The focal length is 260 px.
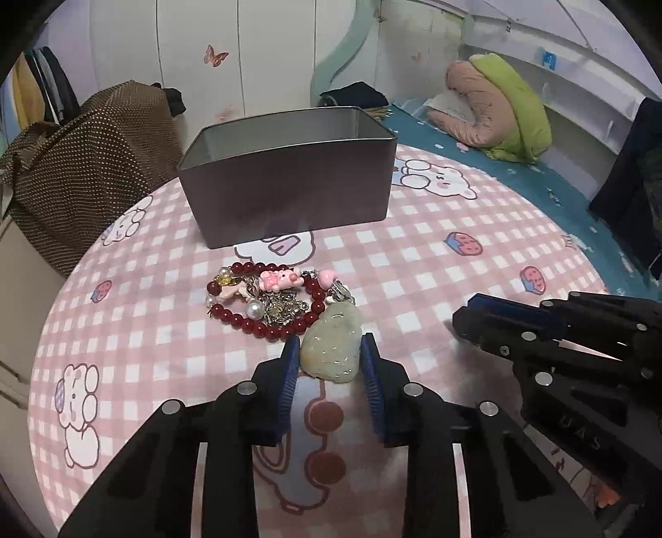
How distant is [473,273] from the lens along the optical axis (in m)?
0.16

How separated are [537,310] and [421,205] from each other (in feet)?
0.47

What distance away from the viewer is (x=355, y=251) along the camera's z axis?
0.577 feet

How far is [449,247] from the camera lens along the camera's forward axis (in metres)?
0.18

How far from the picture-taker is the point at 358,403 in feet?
0.37

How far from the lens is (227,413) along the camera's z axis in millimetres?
66

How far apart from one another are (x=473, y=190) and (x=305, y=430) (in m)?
0.27

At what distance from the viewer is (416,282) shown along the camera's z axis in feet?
0.52

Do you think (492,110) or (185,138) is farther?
(185,138)

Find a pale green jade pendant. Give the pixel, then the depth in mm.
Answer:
(332,350), 119 mm

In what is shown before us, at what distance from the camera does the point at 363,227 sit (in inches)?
7.54

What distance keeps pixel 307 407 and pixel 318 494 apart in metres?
0.04

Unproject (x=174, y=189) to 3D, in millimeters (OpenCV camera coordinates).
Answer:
(-182, -101, 243)

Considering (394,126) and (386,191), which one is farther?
(394,126)

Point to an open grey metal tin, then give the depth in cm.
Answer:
(290, 186), 15.6 cm

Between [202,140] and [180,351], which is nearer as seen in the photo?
[180,351]

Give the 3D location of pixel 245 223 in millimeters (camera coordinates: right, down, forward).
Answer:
(-61, -38, 169)

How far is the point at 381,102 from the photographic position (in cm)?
111.2

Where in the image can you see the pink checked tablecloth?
(434, 269)

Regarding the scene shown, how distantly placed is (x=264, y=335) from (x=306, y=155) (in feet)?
0.35

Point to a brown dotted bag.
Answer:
(92, 136)
